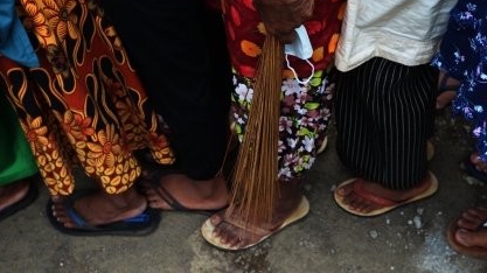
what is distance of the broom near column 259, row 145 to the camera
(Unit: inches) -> Approximately 72.9 in.
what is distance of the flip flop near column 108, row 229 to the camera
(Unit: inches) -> Approximately 83.9 in.
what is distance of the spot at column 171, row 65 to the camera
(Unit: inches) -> Approximately 70.7 in.
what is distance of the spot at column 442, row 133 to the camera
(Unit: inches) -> Approximately 91.6 in.
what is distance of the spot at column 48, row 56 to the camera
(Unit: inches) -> Approximately 68.2 in.
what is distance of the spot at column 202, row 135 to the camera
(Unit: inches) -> Approximately 76.6 in.
